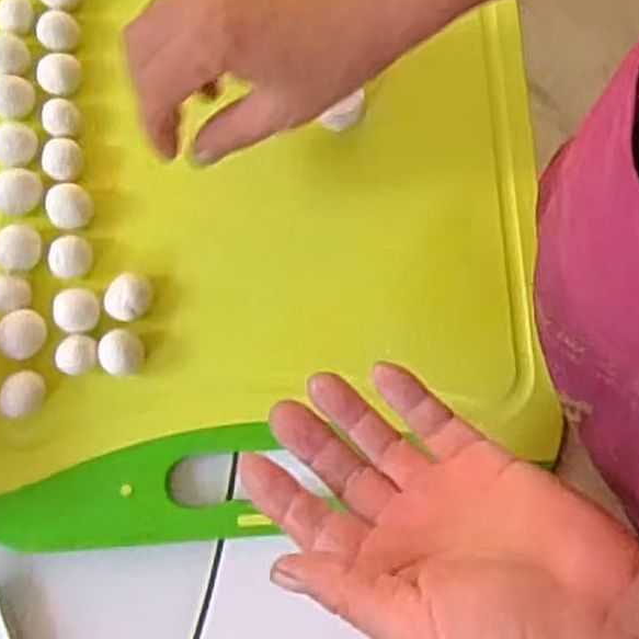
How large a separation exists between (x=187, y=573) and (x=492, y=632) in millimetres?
206

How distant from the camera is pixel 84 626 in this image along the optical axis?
0.43m

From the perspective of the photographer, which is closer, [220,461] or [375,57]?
[375,57]

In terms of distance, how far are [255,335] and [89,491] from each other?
4.16 inches

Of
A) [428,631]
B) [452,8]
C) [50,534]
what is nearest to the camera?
[428,631]

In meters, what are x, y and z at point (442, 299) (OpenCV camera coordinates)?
(0.063, -0.010, 0.442)

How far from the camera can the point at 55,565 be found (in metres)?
0.43

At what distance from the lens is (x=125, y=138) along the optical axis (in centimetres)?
44.8

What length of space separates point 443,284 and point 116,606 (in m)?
0.22

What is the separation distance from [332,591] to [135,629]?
175 mm

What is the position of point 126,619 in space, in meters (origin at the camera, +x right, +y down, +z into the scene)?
(-0.090, 0.140, 0.431)

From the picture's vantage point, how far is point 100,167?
445mm

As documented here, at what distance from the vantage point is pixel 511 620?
0.872 feet

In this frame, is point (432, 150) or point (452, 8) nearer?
point (452, 8)

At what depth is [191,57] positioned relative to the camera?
341 mm

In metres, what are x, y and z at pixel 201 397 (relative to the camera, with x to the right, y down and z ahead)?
(-0.057, 0.037, 0.429)

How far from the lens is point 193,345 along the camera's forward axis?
1.429 ft

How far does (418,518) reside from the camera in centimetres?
32.7

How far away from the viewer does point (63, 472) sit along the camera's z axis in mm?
424

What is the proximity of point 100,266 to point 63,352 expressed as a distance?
0.155 ft

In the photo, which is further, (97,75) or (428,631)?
(97,75)

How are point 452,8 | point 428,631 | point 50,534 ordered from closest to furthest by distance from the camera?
point 428,631 < point 452,8 < point 50,534

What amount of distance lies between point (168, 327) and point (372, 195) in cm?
12.3
